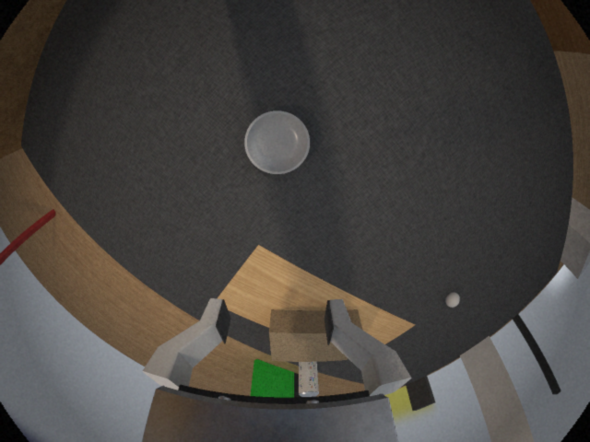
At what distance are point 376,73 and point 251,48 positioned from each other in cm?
16.5

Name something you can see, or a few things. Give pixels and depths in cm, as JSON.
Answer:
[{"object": "ball", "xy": [453, 299], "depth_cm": 40.9}, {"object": "box", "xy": [303, 336], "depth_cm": 39.3}, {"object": "can", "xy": [308, 379], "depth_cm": 46.0}, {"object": "bowl", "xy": [277, 142], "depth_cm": 26.8}]

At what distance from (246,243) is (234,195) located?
0.285ft

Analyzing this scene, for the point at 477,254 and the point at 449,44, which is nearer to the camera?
the point at 449,44

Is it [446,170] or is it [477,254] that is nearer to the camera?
[446,170]

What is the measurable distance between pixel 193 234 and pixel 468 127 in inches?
19.71

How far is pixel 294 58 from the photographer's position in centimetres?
21.6

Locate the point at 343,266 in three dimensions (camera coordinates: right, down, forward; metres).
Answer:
(0.088, 0.083, 0.378)

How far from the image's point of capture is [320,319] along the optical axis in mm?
418

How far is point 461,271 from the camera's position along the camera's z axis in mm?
400

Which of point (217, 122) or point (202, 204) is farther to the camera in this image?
point (202, 204)

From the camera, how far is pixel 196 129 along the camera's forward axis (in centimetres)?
25.8

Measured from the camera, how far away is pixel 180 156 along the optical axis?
27.6 centimetres

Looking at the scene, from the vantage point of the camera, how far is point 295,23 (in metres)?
0.19

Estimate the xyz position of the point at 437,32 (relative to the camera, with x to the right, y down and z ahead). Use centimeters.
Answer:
(20.8, -27.5, 17.6)

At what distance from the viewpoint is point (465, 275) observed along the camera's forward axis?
410 millimetres

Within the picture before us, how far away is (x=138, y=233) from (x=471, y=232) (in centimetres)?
67.7

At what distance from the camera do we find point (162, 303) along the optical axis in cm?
159.7
